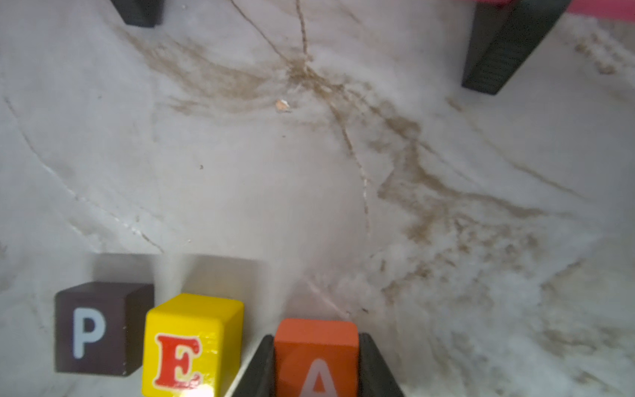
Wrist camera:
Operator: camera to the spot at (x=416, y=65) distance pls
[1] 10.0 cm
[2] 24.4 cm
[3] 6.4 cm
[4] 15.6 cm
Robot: [1]
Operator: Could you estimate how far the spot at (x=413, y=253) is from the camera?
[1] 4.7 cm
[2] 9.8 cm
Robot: [2]
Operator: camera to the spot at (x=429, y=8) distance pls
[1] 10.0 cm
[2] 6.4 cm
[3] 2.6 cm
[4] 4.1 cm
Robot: [1]
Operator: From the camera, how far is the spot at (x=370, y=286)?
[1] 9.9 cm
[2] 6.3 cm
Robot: [1]
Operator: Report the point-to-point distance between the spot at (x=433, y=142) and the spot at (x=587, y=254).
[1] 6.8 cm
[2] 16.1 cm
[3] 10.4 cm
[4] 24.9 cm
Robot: [1]
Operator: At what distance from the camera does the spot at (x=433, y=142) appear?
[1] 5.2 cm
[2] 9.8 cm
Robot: [2]
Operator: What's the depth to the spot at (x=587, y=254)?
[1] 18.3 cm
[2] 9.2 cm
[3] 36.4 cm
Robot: [2]
